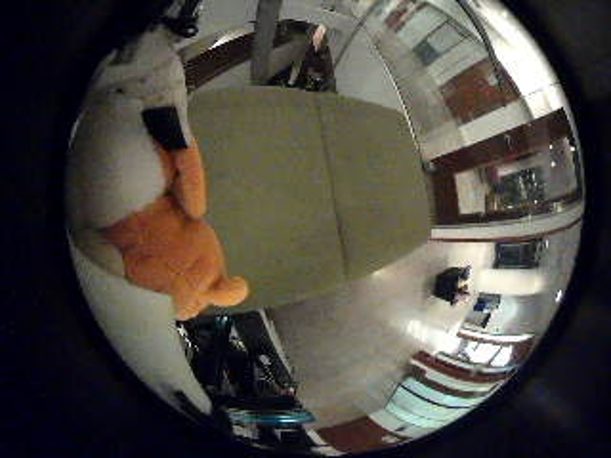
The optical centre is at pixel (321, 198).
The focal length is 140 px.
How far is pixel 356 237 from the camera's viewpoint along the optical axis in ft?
1.54

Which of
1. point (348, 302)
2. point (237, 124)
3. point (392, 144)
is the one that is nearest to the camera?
point (237, 124)

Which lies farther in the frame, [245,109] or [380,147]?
[380,147]

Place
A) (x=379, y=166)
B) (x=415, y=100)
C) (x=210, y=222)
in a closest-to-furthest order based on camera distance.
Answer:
1. (x=210, y=222)
2. (x=379, y=166)
3. (x=415, y=100)

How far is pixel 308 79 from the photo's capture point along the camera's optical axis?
4.21 metres

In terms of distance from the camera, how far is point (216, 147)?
34.7cm

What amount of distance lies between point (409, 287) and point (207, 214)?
64.50 inches

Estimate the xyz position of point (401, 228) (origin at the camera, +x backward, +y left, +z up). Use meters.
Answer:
(-0.559, -0.334, -0.145)

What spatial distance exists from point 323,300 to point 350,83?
4.00m

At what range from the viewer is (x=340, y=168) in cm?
48.5

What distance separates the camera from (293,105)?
0.46m

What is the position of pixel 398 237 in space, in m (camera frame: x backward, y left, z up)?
(-0.544, -0.309, -0.182)

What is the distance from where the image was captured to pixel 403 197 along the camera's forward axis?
586 millimetres

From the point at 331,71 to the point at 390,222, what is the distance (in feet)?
17.52

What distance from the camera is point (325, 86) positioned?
394.2 centimetres

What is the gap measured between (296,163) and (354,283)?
950 mm

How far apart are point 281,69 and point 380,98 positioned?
14.282ft

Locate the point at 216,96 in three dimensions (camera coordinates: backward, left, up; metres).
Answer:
(-0.359, 0.377, 0.344)

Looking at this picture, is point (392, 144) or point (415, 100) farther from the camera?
point (415, 100)

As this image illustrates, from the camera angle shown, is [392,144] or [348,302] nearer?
[392,144]

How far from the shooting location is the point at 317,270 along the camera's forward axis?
406 millimetres

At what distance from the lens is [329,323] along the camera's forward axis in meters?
0.80

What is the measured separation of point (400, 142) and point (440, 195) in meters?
1.28
